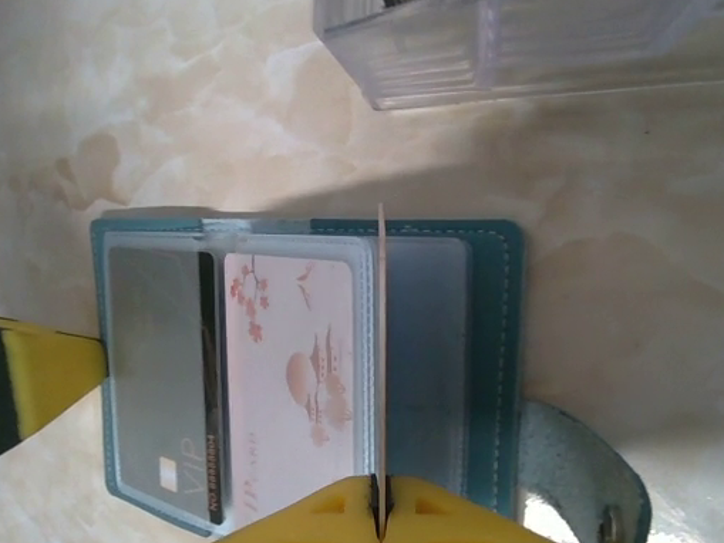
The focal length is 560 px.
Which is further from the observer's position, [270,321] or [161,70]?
[161,70]

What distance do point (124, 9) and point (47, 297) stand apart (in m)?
0.117

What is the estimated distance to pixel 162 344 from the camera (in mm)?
179

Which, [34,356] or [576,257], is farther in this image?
[34,356]

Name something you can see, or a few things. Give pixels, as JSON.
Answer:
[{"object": "held card", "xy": [380, 336]}]

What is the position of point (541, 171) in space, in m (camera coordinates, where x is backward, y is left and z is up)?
(-0.123, -0.039, 0.022)

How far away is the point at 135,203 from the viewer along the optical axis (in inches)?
7.76

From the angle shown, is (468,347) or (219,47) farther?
(219,47)

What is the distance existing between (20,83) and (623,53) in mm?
225

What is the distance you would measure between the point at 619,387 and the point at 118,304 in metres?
0.157

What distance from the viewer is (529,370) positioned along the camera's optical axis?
0.127 metres

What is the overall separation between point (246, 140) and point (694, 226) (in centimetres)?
12.0

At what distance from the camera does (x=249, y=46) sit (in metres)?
0.165

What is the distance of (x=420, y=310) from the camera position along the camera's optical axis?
12.9cm

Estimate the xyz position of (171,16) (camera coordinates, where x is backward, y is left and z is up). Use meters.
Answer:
(-0.181, 0.060, 0.081)

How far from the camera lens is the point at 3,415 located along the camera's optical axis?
17.1 centimetres

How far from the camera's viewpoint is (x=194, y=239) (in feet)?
0.546

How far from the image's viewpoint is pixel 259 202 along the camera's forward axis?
167 mm
